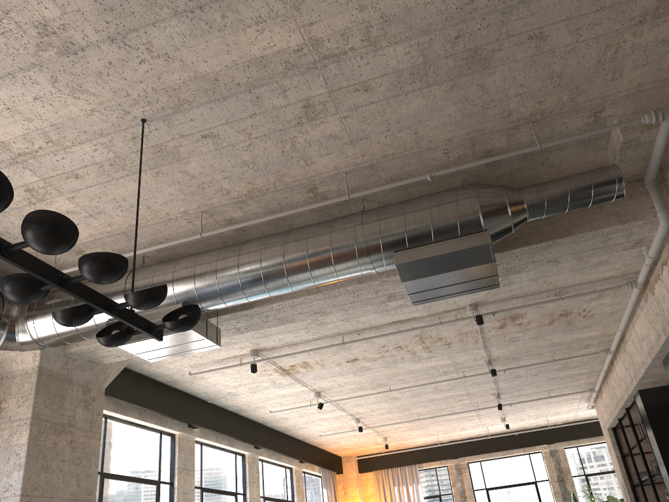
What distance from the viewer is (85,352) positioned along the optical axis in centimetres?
537

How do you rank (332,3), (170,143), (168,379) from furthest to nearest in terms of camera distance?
(168,379) > (170,143) > (332,3)

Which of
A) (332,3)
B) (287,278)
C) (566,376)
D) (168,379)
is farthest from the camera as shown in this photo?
(566,376)

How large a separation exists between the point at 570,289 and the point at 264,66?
439 centimetres

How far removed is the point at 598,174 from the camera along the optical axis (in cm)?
384

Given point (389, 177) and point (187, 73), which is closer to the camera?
point (187, 73)

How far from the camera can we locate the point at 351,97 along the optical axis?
3454 millimetres

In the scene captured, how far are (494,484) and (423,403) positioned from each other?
4984mm

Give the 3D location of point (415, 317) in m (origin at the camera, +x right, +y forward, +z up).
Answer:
(0.90, 6.41, -0.73)

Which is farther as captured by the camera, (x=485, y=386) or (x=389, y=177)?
(x=485, y=386)

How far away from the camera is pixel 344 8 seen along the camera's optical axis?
2.89 meters

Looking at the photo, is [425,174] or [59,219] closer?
[59,219]

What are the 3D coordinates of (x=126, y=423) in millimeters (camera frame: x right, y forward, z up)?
(-2528, 7039, -2091)

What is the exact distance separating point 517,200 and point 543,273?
2.08 m

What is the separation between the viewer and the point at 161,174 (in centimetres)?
391

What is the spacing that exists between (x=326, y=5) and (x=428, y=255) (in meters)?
1.77

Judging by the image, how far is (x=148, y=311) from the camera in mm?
4431

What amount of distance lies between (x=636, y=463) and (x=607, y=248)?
776 centimetres

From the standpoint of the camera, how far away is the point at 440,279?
4092mm

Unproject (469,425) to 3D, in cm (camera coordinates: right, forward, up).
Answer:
(293, 1258, -379)

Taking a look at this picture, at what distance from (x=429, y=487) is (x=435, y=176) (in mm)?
11744

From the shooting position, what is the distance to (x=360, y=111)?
357 cm

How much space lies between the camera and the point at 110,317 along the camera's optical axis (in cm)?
451
